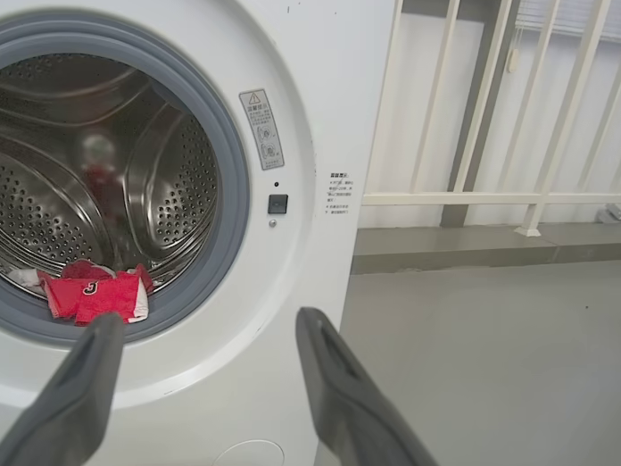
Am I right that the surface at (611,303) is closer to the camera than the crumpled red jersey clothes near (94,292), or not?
nope

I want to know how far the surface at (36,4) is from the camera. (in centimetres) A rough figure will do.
It's 34 centimetres away.

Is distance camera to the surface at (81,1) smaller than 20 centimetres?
nope

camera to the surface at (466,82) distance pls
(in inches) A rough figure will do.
72 inches or so.

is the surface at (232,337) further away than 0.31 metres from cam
yep

